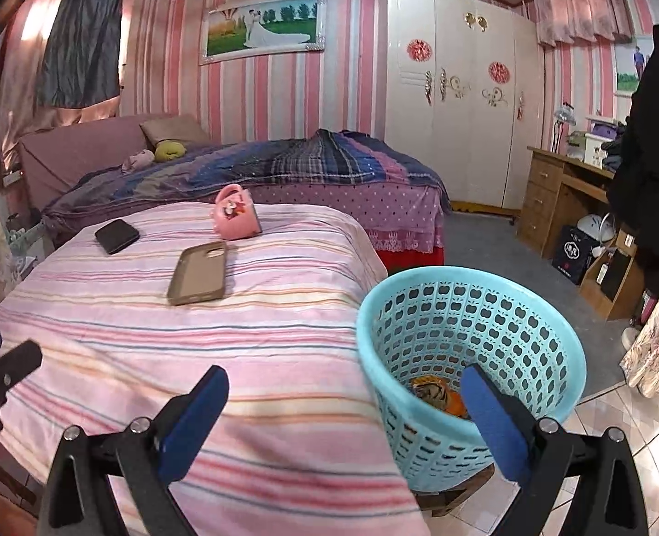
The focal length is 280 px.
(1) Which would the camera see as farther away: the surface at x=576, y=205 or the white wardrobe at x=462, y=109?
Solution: The white wardrobe at x=462, y=109
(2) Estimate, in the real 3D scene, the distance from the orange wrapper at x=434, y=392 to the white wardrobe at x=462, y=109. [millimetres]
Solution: 2364 millimetres
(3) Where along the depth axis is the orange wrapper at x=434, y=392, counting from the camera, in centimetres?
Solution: 37.5 centimetres
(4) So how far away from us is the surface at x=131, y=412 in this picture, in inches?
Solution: 6.5 inches
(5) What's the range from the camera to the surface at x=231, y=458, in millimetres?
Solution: 146 millimetres
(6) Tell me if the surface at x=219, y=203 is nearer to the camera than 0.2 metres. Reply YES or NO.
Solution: NO
